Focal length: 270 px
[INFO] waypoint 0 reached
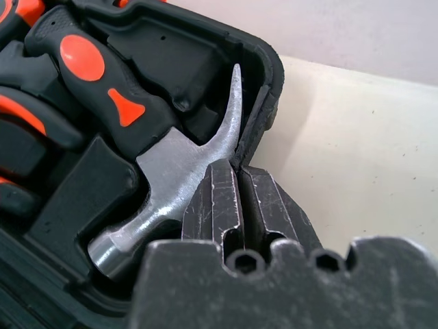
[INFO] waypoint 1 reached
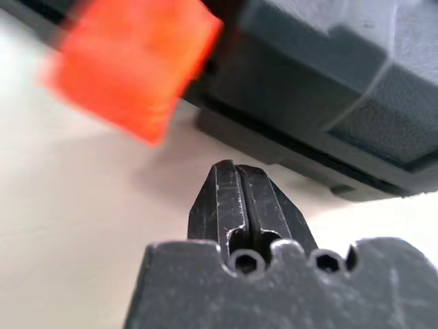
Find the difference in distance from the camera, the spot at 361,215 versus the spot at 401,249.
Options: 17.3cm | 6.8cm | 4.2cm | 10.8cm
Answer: 6.8cm
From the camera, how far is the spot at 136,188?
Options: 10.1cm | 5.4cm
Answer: 10.1cm
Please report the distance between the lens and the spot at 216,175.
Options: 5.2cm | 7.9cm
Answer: 7.9cm
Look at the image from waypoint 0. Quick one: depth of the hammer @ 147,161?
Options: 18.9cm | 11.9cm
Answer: 11.9cm
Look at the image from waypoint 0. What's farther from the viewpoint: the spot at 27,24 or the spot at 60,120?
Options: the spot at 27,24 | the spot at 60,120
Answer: the spot at 27,24
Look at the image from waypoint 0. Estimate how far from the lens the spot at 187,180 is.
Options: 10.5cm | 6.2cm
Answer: 10.5cm
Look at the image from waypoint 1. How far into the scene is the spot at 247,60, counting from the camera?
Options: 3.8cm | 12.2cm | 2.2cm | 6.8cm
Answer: 6.8cm
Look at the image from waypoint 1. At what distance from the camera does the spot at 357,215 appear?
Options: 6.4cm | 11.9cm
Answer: 11.9cm
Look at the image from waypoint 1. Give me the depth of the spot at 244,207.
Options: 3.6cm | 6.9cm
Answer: 6.9cm
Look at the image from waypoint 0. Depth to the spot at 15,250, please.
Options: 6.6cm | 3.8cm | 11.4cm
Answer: 11.4cm
